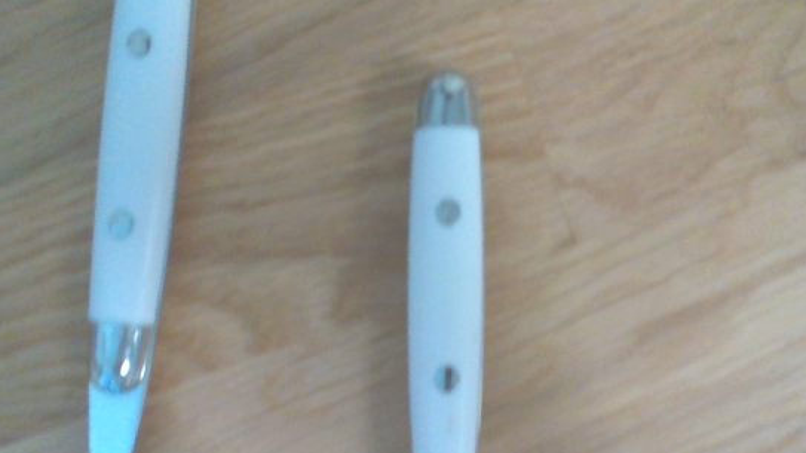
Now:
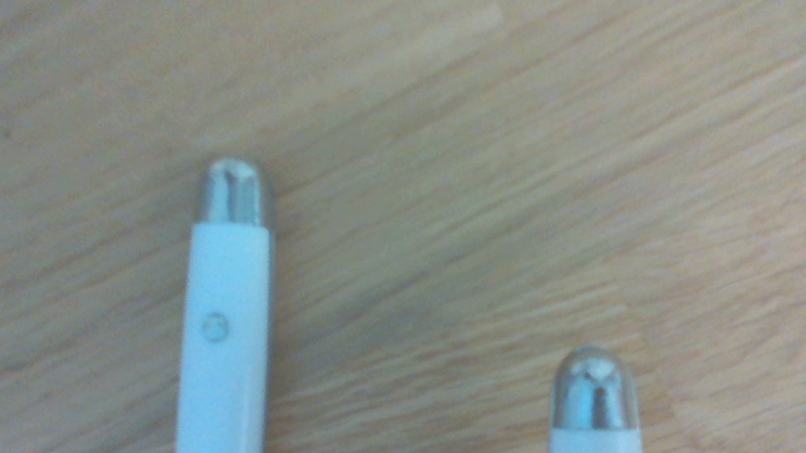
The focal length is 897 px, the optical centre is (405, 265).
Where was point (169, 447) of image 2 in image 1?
[93, 163]
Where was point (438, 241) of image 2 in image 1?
out of view
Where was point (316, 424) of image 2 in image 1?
[229, 149]
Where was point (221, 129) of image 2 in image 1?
out of view
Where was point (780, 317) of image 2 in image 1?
[644, 71]
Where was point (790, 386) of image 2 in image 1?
[646, 133]
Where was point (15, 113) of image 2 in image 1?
out of view
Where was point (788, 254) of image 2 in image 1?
[658, 15]
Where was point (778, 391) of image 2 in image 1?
[636, 136]
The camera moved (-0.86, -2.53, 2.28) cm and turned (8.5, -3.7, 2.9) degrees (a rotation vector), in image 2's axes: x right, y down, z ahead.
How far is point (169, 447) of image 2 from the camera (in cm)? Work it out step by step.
Same point in image 1: (93, 163)
Lens distortion: small
With the camera's turn undone = (93, 163) rotated by (-8.5, 3.7, -2.9) degrees = (157, 311)
Disparity in y = 311 - 447 = -136 px
Pixels from centre = 311 - 265 = 46 px
Depth = (focal length * move down - pixels from centre * move ahead) / disparity = (897 * (-2.53) - 46 * 2.28) / (-136) = (-2269.41 - 104.88) / (-136) = -2374.29 / (-136) = 17.5 cm
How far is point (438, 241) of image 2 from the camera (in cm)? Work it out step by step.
Same point in image 1: out of view, so can't triangulate
Estimated depth ≈ 17.8 cm
